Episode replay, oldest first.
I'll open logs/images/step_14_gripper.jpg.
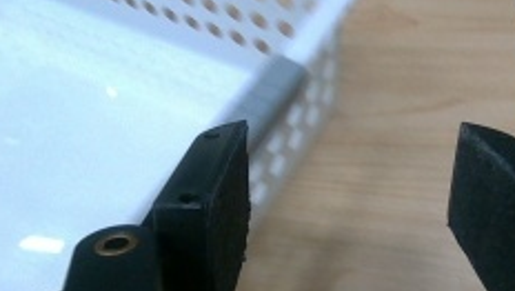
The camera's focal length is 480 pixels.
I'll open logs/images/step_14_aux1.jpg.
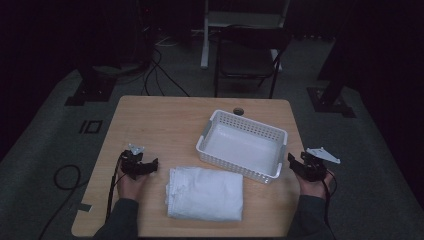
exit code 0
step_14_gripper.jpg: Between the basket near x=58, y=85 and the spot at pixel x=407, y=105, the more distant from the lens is the basket near x=58, y=85.
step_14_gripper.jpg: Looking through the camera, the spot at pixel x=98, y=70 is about 28 cm away.
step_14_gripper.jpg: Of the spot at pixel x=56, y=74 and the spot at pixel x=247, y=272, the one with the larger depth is the spot at pixel x=56, y=74.
